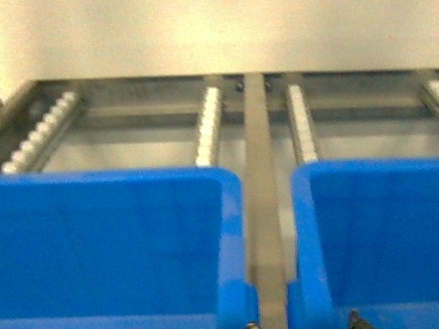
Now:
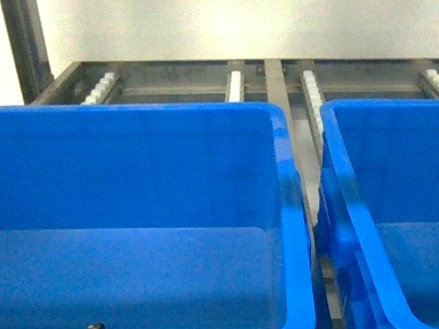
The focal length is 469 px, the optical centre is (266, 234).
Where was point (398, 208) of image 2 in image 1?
[397, 288]
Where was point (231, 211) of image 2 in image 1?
[183, 296]
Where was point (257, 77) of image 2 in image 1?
[237, 93]
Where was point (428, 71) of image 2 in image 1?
[430, 83]
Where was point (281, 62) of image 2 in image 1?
[264, 77]
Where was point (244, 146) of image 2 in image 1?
[193, 223]
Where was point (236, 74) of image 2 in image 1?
[213, 90]
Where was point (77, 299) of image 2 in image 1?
out of view
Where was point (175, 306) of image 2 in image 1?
out of view
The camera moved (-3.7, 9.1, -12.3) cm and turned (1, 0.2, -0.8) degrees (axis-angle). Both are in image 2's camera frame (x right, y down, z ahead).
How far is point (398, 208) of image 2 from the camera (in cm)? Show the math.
In image 1: (397, 288)
Lens distortion: small
With the camera's turn undone = (397, 288) rotated by (-1, -0.2, 0.8) degrees = (395, 298)
Parallax in y = 298 − 208 = 90 px
Pixels from centre = 298 − 234 = 64 px
Depth = (focal length × move down − pixels from centre × move ahead) / parallax = (469 × 9.1 − 64 × (-12.3)) / 90 = (4267.9 − (-787.2)) / 90 = 5055.1 / 90 = 56.2 cm
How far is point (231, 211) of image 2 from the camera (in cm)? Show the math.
In image 1: (183, 296)
Lens distortion: small
With the camera's turn undone = (183, 296) rotated by (-1, -0.2, 0.8) degrees = (180, 303)
Parallax in y = 303 − 211 = 92 px
Pixels from centre = 303 − 234 = 69 px
Depth = (focal length × move down − pixels from centre × move ahead) / parallax = (469 × 9.1 − 69 × (-12.3)) / 92 = (4267.9 − (-848.7)) / 92 = 5116.6 / 92 = 55.6 cm
